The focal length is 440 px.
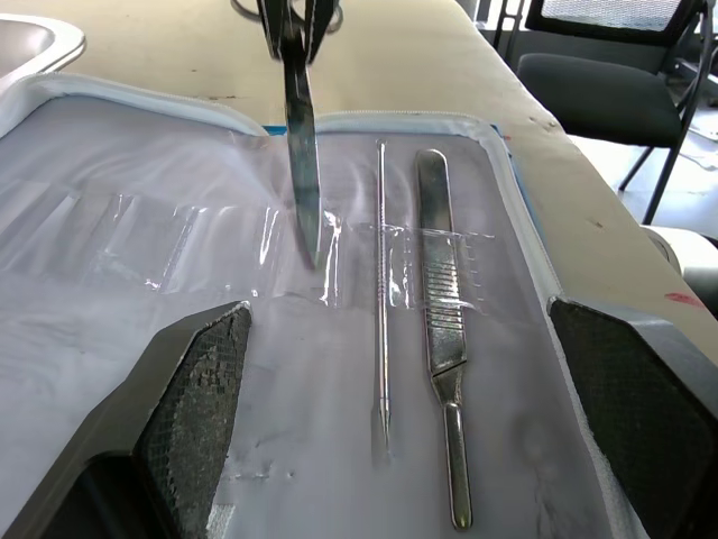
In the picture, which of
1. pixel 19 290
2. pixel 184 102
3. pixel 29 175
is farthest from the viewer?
pixel 184 102

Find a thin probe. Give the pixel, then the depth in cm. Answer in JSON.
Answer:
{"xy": [381, 326], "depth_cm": 10.8}

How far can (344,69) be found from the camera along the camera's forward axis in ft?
0.825

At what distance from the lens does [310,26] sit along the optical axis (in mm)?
144

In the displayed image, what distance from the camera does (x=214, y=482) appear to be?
7.7 centimetres

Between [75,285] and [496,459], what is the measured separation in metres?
0.111

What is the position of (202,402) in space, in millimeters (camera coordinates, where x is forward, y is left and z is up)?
(70, 25, -21)

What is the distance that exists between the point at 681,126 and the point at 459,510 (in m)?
1.074

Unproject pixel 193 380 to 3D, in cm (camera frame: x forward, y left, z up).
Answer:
(6.8, 2.6, -1.7)

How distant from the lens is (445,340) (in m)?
0.104

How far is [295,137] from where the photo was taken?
13.9 cm

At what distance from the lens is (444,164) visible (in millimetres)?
160

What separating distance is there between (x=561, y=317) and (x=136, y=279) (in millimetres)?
106

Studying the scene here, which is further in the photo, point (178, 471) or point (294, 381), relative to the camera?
point (294, 381)

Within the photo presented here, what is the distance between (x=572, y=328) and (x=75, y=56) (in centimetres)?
31.2

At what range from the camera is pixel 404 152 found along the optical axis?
0.548ft

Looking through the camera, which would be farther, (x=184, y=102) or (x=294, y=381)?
(x=184, y=102)

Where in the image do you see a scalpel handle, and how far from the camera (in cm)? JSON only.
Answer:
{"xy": [440, 320], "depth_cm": 10.9}

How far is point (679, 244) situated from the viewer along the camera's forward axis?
283 mm
